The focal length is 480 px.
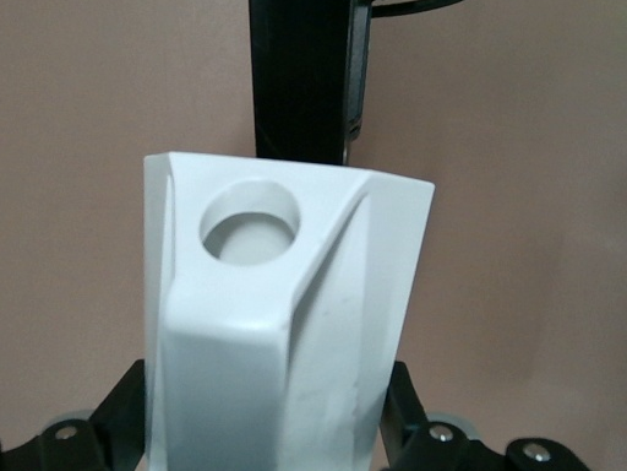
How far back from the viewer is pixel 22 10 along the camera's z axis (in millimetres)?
452

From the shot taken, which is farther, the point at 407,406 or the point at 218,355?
the point at 407,406

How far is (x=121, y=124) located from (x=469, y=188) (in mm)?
373

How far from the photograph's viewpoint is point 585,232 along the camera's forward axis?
1.777ft

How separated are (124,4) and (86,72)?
80 millimetres

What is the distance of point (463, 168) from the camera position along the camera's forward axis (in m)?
0.52

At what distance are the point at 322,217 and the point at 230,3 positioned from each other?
45.2cm

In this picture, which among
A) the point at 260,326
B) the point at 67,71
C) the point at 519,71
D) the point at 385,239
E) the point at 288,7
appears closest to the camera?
the point at 260,326

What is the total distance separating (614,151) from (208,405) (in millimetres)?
589

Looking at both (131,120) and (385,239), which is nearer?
(385,239)

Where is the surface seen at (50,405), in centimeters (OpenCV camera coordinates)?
(-26.7, 17.2, 47.6)

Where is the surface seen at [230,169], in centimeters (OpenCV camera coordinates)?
(-1.9, -1.5, 10.7)

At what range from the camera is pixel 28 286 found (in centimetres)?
46.7

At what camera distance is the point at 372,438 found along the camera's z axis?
0.14 m

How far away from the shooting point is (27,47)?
0.46 m

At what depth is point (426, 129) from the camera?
0.51 metres

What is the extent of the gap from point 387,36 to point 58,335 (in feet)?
1.52

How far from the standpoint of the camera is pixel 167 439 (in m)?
0.10

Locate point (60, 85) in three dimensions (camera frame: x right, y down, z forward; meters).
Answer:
(-0.255, -0.151, 0.461)

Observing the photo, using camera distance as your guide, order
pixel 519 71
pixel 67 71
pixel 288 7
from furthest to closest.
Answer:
1. pixel 519 71
2. pixel 67 71
3. pixel 288 7

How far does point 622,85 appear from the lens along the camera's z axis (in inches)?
21.24

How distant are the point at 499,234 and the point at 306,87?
41.4cm
